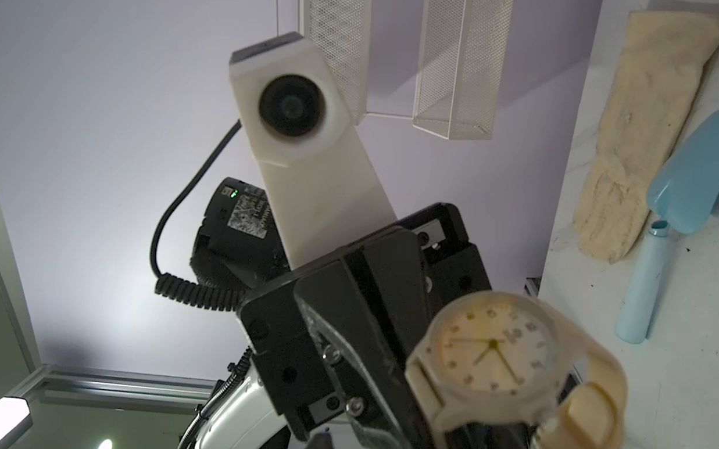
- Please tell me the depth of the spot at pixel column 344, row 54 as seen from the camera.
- 539 millimetres.
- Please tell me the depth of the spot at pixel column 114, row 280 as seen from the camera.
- 790 millimetres.
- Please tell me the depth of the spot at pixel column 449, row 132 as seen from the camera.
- 444 millimetres.
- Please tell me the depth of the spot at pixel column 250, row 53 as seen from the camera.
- 142 millimetres.
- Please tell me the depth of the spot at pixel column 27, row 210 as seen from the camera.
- 761 millimetres.
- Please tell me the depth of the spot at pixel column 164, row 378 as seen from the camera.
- 866 millimetres.
